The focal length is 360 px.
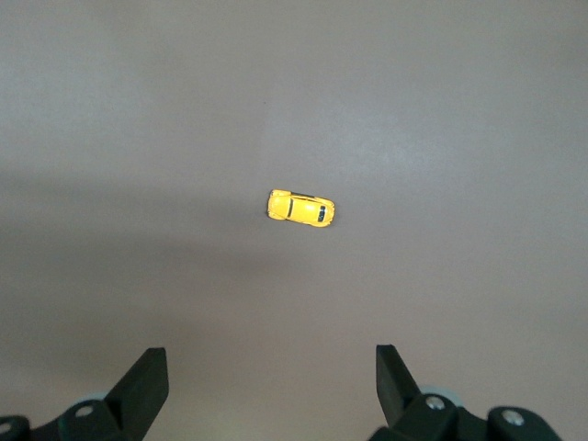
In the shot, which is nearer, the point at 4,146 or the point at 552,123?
the point at 552,123

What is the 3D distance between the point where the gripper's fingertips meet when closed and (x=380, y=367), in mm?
50

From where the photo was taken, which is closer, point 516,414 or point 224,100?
point 516,414

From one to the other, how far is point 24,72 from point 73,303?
393 millimetres

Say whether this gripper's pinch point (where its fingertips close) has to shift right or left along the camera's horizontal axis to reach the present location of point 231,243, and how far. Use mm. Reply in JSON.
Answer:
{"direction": "left", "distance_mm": 97}

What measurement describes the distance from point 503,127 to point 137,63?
0.587 m

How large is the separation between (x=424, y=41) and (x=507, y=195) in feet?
0.898

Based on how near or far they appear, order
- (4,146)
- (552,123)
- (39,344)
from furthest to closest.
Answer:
(39,344) > (4,146) > (552,123)

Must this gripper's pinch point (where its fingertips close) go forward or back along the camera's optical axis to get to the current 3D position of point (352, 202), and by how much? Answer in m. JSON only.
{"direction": "forward", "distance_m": 0.413}

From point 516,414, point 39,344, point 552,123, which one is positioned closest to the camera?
point 516,414

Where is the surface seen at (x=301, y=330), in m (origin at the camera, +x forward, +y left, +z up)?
(0.610, -0.009, -0.186)

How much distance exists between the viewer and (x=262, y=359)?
2.034 ft

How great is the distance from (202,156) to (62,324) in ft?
1.292

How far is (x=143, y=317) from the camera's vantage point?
61.7 centimetres

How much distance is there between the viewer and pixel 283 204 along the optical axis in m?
0.545

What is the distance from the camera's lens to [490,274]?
0.583 meters

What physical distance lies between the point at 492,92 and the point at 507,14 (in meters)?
0.114

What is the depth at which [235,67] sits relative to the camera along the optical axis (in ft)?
1.823

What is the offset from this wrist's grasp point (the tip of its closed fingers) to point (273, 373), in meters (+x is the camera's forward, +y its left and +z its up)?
(0.459, 0.030, -0.207)

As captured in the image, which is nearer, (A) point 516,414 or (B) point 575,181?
(A) point 516,414

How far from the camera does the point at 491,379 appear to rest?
1.991ft

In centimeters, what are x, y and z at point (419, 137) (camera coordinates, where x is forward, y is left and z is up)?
(55.8, -19.4, 13.3)

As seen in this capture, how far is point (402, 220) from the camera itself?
0.578 metres

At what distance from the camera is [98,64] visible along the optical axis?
565mm

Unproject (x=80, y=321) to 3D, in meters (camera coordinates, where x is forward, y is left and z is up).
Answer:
(0.623, 0.381, -0.175)

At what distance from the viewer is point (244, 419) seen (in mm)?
637

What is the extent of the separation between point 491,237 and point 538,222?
77 mm
